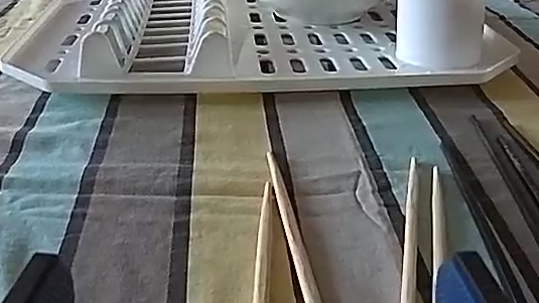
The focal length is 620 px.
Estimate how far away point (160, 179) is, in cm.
32.1
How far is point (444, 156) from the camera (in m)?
0.349
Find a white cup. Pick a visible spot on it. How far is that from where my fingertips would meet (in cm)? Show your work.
Where the fingertips would meet: pixel (249, 259), depth ≈ 13.1 cm
White cup: pixel (436, 3), depth ≈ 42.4 cm
Forward = object depth - fingertip depth = 42.4 - 13.1 = 29.3 cm
Right of the fingertips ≈ 13.3 cm
Down from the fingertips ≈ -10.2 cm
Straight-line distance = √(forward² + right² + down²) = √(29.3² + 13.3² + (-10.2)²) = 33.8 cm
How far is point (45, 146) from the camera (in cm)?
35.1
